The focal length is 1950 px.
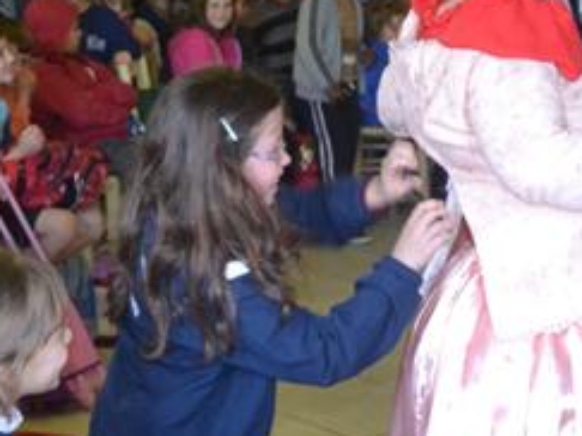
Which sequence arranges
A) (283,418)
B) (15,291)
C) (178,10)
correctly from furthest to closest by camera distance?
(178,10), (283,418), (15,291)

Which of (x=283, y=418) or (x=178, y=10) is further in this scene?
(x=178, y=10)

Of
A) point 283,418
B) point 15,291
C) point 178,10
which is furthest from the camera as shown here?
point 178,10

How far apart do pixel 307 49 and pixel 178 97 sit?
19.9ft

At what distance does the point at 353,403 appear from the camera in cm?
596

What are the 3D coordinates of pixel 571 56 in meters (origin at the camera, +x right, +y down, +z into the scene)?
(0.42, -0.24, 2.90)

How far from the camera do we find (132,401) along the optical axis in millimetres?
3078

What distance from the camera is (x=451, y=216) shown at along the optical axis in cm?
302

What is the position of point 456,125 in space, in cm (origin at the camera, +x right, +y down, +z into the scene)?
(25, -14, 294)

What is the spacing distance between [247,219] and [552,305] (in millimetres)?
482

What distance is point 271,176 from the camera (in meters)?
3.04

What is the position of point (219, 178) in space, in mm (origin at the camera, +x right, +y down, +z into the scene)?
(-109, -60, 2989)

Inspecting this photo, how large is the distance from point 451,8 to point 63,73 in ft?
15.0

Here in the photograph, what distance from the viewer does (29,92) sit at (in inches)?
274

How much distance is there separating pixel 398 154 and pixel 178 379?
495mm

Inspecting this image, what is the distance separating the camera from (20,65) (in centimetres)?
663

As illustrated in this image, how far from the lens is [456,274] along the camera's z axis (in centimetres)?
303

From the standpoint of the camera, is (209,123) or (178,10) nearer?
(209,123)

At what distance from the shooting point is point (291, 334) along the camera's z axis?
296 cm

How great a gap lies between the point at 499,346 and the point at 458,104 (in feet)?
1.21

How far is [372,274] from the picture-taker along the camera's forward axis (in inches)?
119

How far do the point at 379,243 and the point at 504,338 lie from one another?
572 cm
